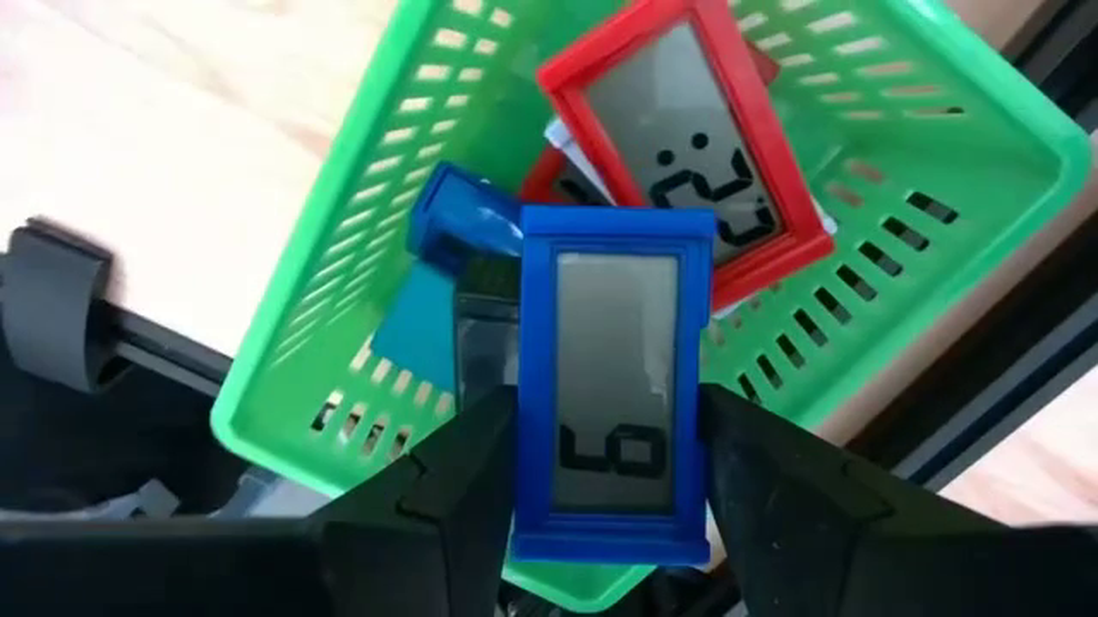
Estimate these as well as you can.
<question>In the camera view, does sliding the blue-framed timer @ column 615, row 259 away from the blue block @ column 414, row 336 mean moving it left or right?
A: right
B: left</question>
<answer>A</answer>
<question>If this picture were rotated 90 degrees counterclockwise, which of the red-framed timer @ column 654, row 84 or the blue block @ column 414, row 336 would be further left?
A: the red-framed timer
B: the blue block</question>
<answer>A</answer>
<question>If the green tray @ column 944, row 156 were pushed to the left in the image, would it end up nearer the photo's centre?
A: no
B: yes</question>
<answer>B</answer>
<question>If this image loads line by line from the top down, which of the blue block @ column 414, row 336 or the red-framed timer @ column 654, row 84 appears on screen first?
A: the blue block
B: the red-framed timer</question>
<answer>B</answer>
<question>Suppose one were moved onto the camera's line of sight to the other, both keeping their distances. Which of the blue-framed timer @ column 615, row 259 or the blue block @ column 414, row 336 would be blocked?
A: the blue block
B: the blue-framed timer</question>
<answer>A</answer>
